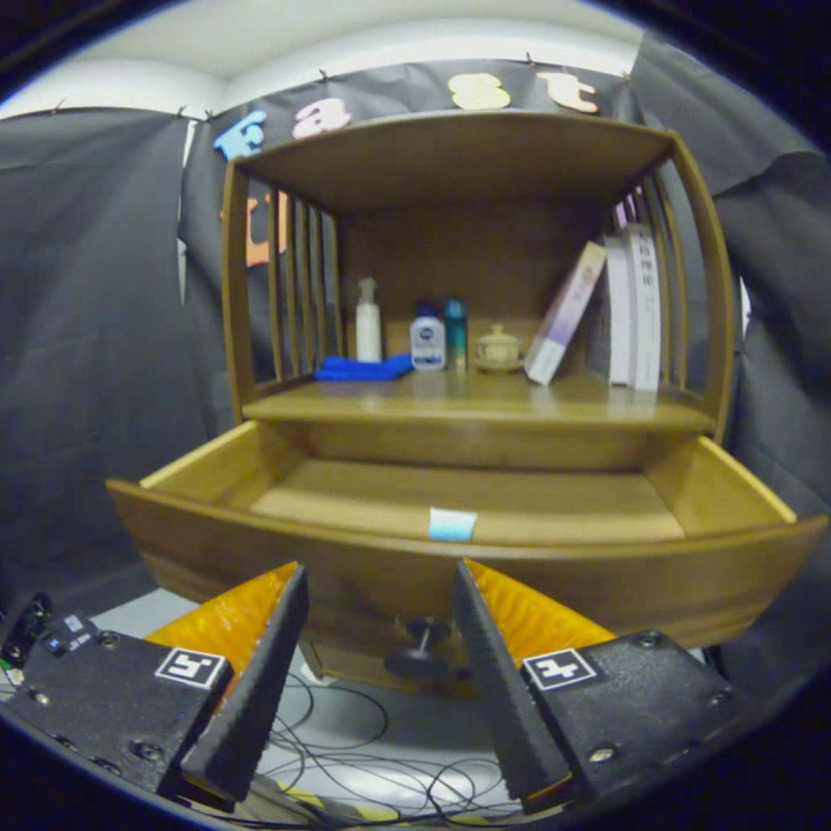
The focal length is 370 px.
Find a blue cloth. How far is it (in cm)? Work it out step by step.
Location: (364, 368)
Endpoints: (316, 370), (413, 367)
Size in pixels = sqrt((413 - 316)**2 + (370 - 367)**2) = 97 px
True size ~ 16.2 cm
Distance = focal length * true size / size in pixels = 370 * 16.2 / 97 = 61.8 cm
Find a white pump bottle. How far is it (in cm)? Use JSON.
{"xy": [368, 322], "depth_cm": 65.3}
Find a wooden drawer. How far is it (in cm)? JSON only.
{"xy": [217, 543], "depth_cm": 18.7}
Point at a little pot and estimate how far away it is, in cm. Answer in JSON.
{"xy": [498, 349], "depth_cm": 57.2}
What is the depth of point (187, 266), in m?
1.03
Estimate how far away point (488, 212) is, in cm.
56.1
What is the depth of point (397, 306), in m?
0.68
